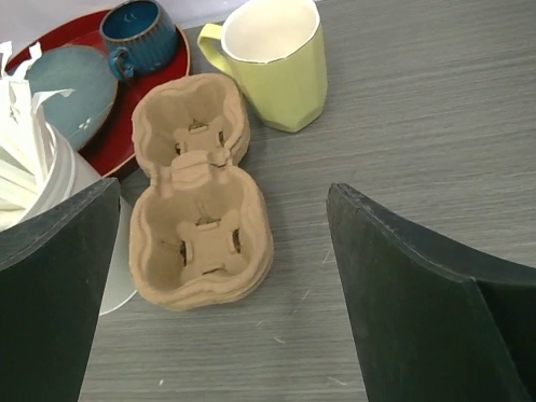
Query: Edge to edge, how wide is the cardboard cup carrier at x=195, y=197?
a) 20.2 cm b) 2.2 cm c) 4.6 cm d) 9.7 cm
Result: d) 9.7 cm
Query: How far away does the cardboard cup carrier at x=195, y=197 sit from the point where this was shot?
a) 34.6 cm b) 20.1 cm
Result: a) 34.6 cm
